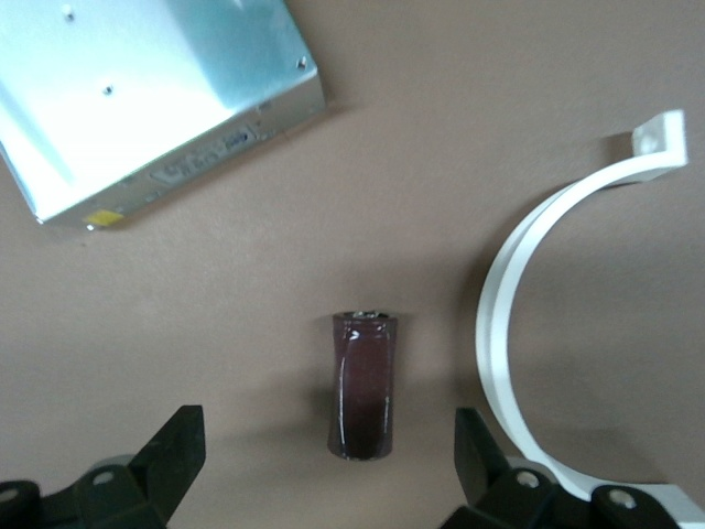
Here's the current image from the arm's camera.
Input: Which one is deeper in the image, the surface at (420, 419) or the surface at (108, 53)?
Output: The more distant is the surface at (420, 419).
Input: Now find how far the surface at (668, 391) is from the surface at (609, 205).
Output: Around 3.7 inches, point to point.
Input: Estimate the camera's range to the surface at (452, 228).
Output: 8.2 inches from the camera.
